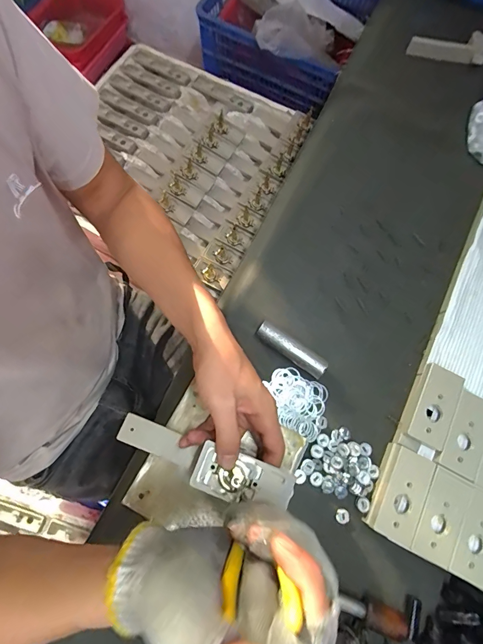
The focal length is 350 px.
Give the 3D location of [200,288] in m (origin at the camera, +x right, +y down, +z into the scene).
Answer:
(-0.043, -0.035, 0.365)

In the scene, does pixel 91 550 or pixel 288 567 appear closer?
pixel 288 567

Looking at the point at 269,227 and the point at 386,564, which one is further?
the point at 269,227

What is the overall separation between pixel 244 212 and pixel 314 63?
1.737 ft

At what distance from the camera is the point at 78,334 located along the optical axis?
41.5 centimetres

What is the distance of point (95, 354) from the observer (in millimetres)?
439

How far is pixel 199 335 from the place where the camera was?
34.2 cm

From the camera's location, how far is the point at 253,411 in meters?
0.327

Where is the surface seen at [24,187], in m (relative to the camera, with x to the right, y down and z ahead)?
(-0.175, -0.109, 0.282)

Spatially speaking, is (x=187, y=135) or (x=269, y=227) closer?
(x=269, y=227)

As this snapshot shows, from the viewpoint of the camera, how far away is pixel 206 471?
326 mm

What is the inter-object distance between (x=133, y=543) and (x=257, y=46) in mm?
1099

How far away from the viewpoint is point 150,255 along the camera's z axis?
1.303 feet

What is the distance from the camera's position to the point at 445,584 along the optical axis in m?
0.376

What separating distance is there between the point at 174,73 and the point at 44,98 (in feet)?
2.319

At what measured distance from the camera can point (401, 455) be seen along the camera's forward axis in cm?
39.5

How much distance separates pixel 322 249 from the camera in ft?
1.613

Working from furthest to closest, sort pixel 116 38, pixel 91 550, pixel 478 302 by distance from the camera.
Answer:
pixel 116 38
pixel 478 302
pixel 91 550

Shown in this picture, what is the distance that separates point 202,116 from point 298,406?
2.477 ft

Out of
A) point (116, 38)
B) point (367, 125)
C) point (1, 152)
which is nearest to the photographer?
point (1, 152)

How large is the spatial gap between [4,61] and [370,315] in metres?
0.436

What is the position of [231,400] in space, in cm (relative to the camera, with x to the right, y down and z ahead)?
(-0.9, 7.0, 31.0)

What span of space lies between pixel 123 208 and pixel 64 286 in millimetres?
112
